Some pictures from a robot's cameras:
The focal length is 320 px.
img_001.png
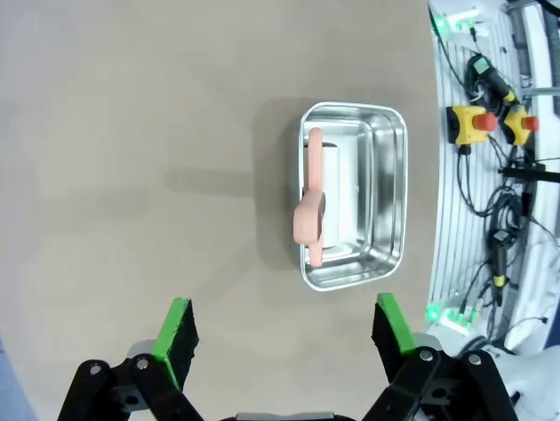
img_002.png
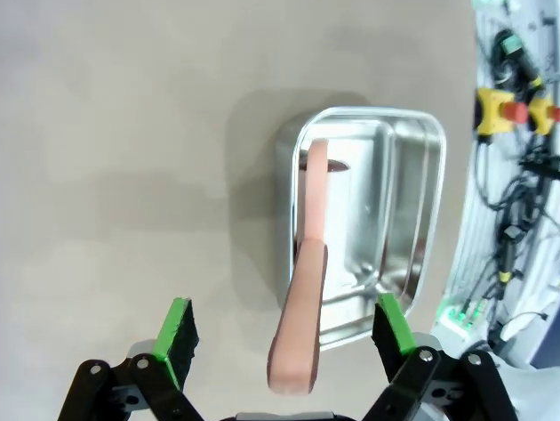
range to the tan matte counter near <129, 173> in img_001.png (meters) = 0.287
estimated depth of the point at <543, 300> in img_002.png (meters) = 0.847
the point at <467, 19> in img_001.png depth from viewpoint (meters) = 0.519
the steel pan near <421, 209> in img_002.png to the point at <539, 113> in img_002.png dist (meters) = 0.565
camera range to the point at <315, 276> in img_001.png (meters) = 0.333
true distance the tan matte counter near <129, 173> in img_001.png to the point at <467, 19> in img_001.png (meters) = 0.699
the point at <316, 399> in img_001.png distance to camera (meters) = 0.415
